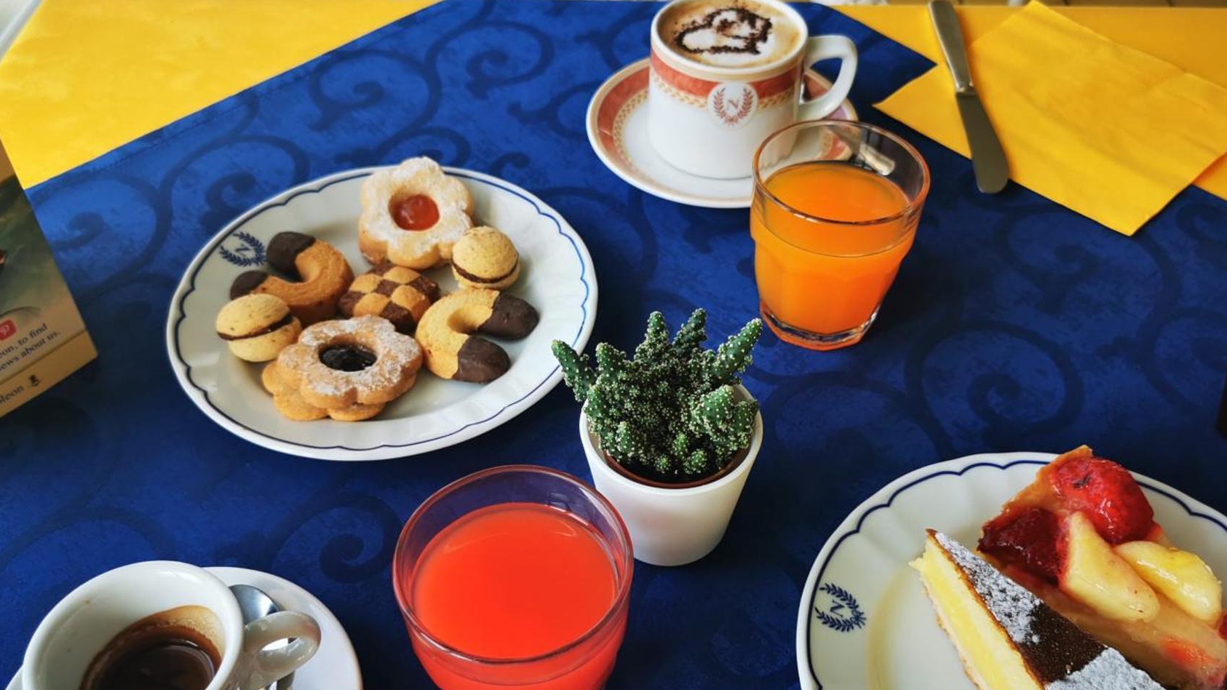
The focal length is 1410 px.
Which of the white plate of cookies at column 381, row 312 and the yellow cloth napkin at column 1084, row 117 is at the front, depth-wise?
The white plate of cookies.
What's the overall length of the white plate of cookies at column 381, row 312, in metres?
About 0.184 metres.
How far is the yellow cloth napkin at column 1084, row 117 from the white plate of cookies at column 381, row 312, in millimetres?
About 361 millimetres.
